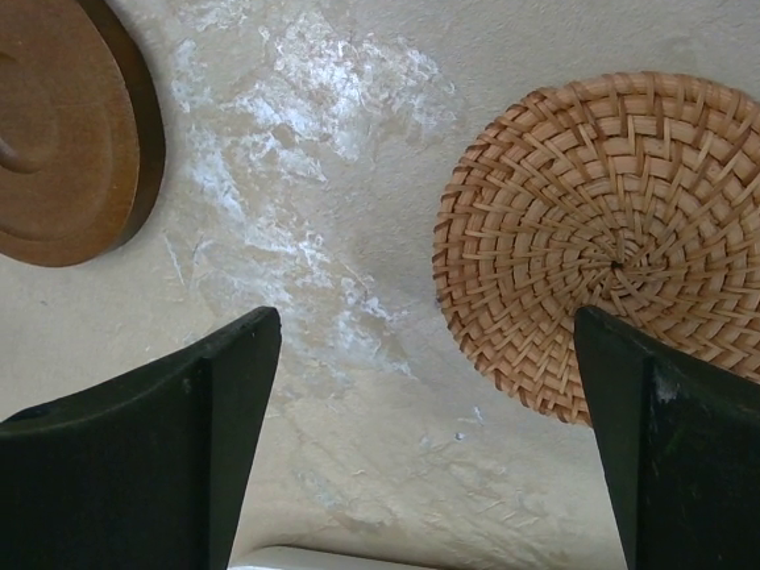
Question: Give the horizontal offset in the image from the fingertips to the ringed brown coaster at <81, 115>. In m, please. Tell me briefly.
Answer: Roughly 0.114 m left.

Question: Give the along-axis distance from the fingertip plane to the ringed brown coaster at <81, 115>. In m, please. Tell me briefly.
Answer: Roughly 0.062 m ahead of the tips.

